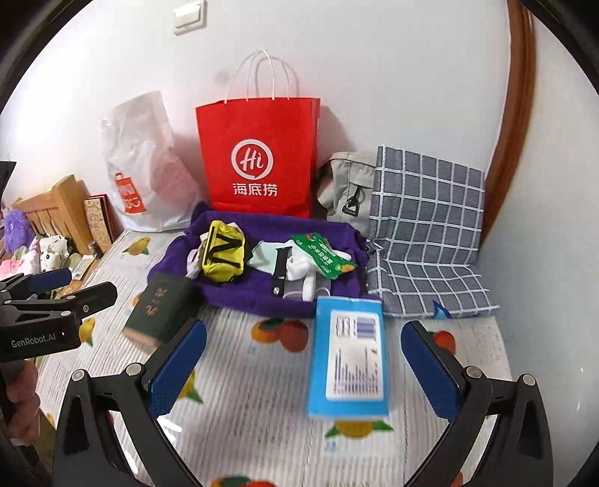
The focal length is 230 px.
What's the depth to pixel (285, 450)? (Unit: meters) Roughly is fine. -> ~0.20 meters
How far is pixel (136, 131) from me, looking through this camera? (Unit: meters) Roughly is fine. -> ~0.30 meters
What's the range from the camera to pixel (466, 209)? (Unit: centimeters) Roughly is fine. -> ~38 centimeters
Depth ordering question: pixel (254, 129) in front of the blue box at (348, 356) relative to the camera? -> no
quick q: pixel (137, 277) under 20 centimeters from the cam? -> no
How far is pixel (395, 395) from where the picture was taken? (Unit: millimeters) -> ~253 millimeters
